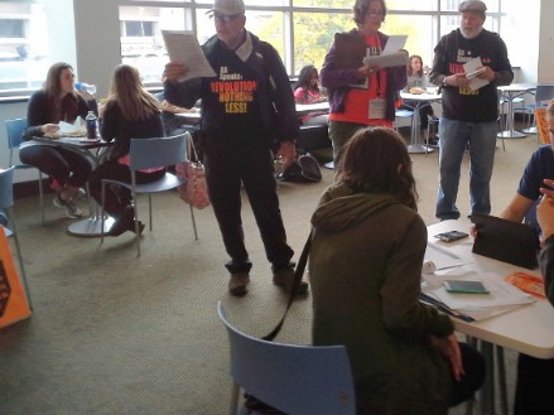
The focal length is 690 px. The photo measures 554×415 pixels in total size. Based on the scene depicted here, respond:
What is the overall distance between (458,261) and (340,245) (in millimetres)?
490

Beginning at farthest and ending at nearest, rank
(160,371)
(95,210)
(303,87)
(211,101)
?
(303,87)
(95,210)
(211,101)
(160,371)

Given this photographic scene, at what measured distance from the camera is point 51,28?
6621mm

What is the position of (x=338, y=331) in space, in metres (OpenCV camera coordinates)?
(0.15, 0.29, 1.64)

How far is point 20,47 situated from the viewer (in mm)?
6572

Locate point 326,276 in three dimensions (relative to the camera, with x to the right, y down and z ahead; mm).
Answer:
(119, 168, 1672)

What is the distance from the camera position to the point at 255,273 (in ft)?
13.2

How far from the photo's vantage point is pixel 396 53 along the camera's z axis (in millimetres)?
3671

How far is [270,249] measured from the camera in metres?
3.71

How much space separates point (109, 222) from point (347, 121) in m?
2.15

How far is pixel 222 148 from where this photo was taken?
3.46m

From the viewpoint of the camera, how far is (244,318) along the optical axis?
3357 mm

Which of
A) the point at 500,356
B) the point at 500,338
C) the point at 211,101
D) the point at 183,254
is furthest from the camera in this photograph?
the point at 183,254

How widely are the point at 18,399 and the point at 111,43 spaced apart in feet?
15.3

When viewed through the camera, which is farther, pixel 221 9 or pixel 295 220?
pixel 295 220

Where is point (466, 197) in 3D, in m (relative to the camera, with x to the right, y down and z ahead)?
(1.57, -0.08, 5.75)

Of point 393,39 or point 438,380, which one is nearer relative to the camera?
point 438,380

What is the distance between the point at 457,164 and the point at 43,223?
3.07 m

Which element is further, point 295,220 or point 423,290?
point 295,220

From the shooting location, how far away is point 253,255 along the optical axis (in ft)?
14.3

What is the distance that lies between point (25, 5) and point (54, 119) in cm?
189

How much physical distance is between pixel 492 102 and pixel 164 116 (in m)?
3.23

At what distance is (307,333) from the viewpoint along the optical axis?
3.16m
